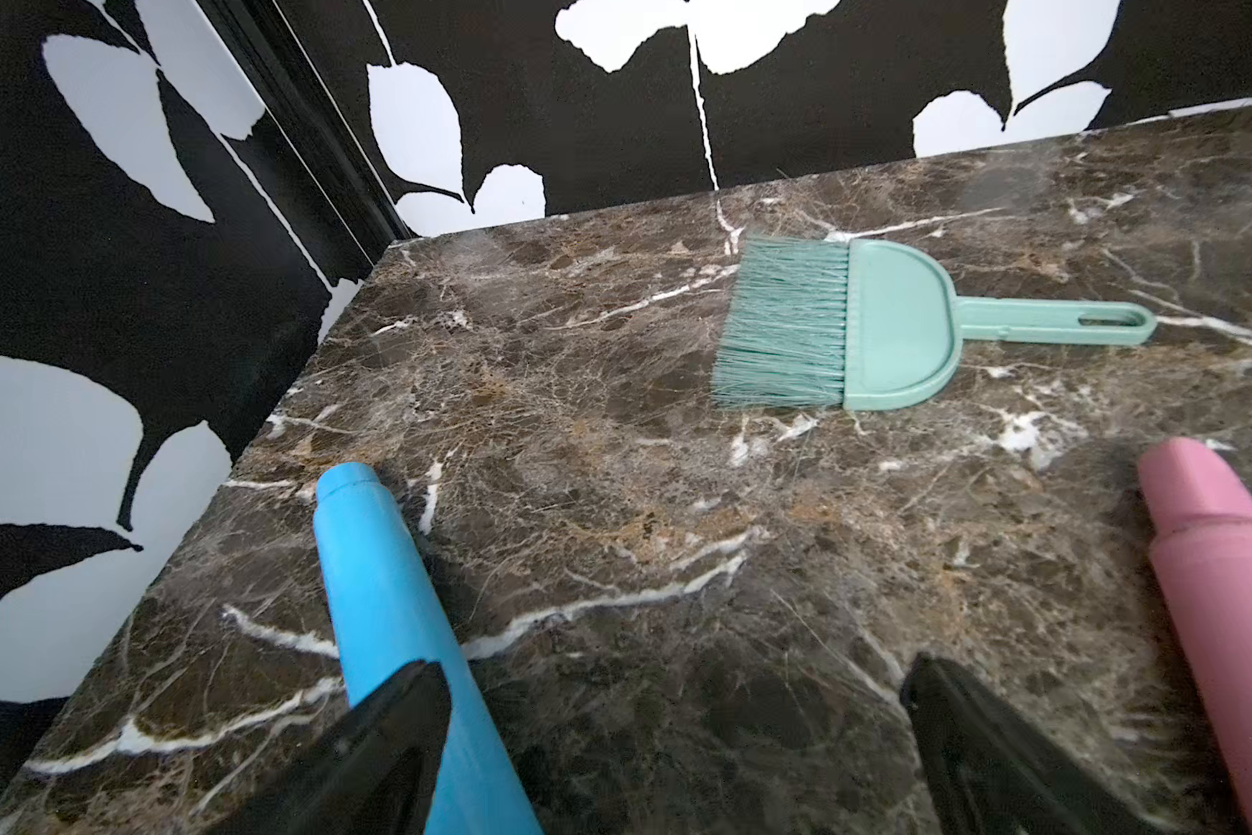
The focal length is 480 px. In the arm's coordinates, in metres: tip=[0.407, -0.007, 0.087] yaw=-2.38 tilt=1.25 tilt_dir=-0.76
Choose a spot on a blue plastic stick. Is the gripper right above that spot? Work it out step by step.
Blue plastic stick: at (389, 622)
Where the gripper would land: (715, 763)
Offset right in the picture ≈ -0.103 m
Offset up in the picture ≈ 0.034 m
Picture right, in the arm's axes = (cos(yaw), sin(yaw)) = (cos(-2.38), sin(-2.38)) = (-0.724, -0.690)
Picture up, in the arm's axes = (-sin(yaw), cos(yaw)) = (0.690, -0.724)
Move = offset right × picture right + offset up × picture up = -0.103 × (-0.724, -0.690) + 0.034 × (0.690, -0.724) = (0.098, 0.046) m
New position = tip + move = (0.407, -0.007) + (0.098, 0.046) = (0.505, 0.039) m
Length of the move = √(0.098² + 0.046²) = 0.108 m
Lined up (within 0.02 m)? 0.108 ≥ 0.02, so no
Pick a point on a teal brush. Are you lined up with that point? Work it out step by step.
Teal brush: at (849, 319)
Where the gripper would land: (715, 763)
Offset right in the picture ≈ 0.081 m
Offset up in the picture ≈ 0.173 m
Picture right, in the arm's axes = (cos(yaw), sin(yaw)) = (cos(-2.38), sin(-2.38)) = (-0.724, -0.690)
Picture up, in the arm's axes = (-sin(yaw), cos(yaw)) = (0.690, -0.724)
Move = offset right × picture right + offset up × picture up = 0.081 × (-0.724, -0.690) + 0.173 × (0.690, -0.724) = (0.061, -0.181) m
New position = tip + move = (0.407, -0.007) + (0.061, -0.181) = (0.468, -0.188) m
Length of the move = √(0.061² + (-0.181)²) = 0.191 m
Lined up (within 0.02 m)? 0.191 ≥ 0.02, so no
